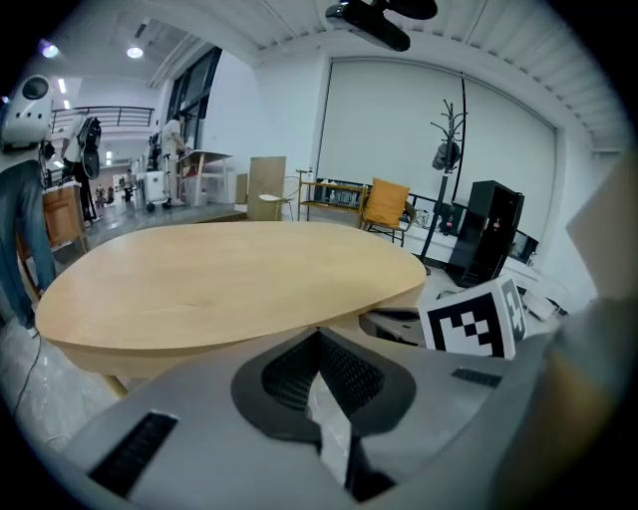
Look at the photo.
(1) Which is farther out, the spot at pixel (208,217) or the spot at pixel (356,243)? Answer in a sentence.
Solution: Of the spot at pixel (208,217) and the spot at pixel (356,243), the one farther from the camera is the spot at pixel (208,217).
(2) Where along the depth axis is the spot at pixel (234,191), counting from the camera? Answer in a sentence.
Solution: The spot at pixel (234,191) lies at roughly 217.0 cm from the camera.
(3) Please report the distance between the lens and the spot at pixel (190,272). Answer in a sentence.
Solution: The camera sees the spot at pixel (190,272) at a depth of 21.2 cm.
